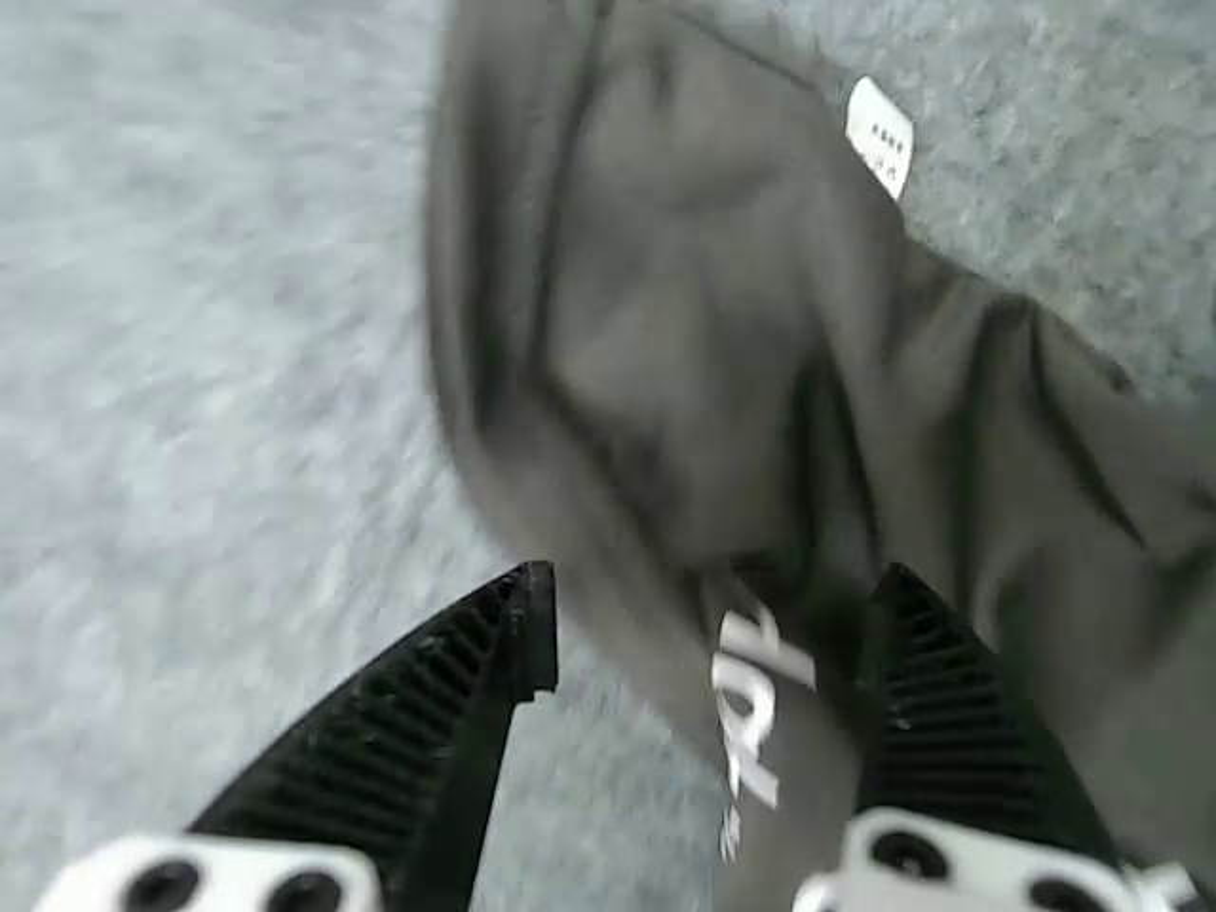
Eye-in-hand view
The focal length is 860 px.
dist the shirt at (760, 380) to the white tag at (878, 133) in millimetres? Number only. 42
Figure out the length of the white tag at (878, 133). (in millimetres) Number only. 15
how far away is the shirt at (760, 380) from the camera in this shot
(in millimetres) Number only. 139
